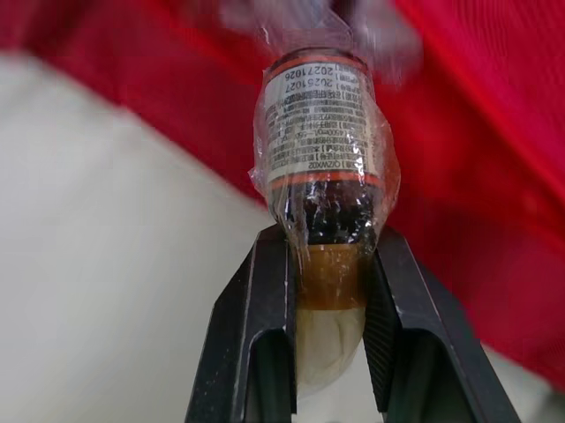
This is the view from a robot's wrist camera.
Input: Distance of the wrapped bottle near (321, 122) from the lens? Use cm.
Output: 7 cm
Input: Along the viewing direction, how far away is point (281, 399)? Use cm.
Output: 6 cm
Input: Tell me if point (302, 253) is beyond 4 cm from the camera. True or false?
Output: True
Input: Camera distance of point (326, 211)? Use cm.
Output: 7 cm
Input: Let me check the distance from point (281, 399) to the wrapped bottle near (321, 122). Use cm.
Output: 5 cm
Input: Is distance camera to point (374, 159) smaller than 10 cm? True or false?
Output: True
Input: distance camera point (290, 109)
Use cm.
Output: 8 cm
